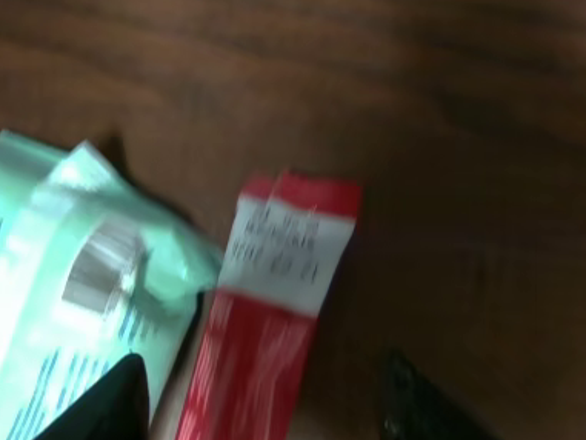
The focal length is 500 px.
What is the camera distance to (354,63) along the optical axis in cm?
14.5

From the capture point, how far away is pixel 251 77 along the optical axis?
148mm

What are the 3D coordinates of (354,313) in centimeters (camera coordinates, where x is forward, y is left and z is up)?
(13.3, -1.6, -2.4)

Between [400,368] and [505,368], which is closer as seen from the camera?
[400,368]

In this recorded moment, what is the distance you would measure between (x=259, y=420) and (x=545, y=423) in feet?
0.224

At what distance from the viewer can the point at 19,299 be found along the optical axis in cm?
11.7

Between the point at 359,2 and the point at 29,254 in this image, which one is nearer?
the point at 29,254

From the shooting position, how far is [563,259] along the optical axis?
130mm

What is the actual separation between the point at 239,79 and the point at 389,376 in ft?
0.322

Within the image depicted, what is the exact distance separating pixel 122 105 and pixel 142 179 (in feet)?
0.083

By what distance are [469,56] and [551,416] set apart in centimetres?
9.5

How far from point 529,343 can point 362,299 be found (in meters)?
0.042

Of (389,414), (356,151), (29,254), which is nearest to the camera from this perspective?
(389,414)

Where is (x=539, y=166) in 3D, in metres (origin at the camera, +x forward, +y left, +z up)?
(0.135, -0.064, 0.014)

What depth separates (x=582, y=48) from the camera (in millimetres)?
139

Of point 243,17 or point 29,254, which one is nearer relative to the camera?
point 29,254

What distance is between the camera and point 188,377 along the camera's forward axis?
0.133 metres

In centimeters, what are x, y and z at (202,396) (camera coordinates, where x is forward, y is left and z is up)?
(12.1, 2.2, -4.3)

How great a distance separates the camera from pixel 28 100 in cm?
15.4

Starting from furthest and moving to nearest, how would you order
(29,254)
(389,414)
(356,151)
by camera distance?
1. (356,151)
2. (29,254)
3. (389,414)

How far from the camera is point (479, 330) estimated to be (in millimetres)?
129

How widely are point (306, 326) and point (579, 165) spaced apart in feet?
0.268

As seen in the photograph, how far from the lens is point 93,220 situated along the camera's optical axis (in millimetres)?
123
